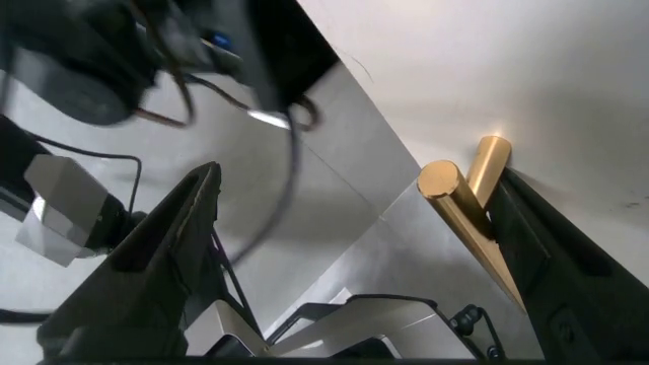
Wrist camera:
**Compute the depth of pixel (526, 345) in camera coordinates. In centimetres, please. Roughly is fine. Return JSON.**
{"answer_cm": 60}

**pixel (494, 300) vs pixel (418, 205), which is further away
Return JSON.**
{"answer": "pixel (418, 205)"}

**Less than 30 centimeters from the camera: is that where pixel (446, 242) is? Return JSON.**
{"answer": false}

